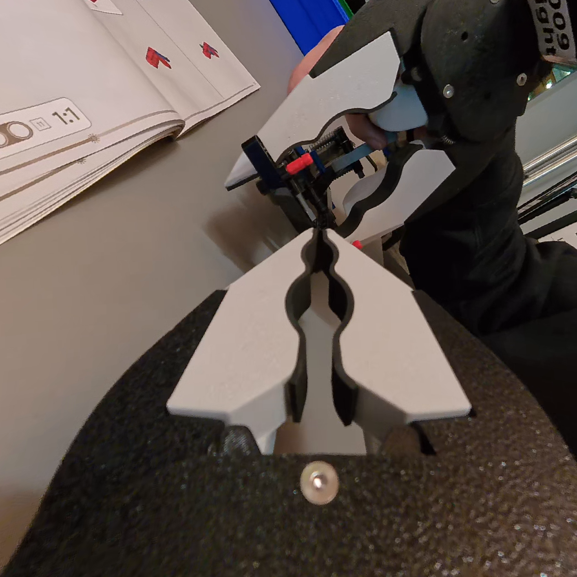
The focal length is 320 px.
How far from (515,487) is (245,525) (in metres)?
0.044

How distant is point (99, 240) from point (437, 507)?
0.476ft

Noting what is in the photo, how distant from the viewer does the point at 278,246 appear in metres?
0.234

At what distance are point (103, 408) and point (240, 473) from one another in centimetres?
3.6

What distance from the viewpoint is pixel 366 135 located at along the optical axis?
0.643 ft

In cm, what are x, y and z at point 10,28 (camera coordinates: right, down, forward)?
(-10.6, -10.2, 12.7)

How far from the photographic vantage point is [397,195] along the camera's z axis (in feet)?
0.533

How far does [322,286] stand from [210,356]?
18.1cm

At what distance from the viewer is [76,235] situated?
0.133m

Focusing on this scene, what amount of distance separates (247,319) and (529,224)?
1.002 m

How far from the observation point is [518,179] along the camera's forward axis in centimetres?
24.5

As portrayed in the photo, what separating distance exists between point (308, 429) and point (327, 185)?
0.150m

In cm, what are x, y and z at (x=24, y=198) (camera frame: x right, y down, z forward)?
(-9.2, -3.3, 12.1)

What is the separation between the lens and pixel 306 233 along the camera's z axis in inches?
4.88

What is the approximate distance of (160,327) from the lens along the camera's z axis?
14.2cm

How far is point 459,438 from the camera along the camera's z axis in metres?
0.059

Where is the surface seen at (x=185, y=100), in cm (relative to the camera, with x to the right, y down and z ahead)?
(-7.1, -13.3, 22.2)

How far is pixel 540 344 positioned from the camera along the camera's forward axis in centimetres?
26.9
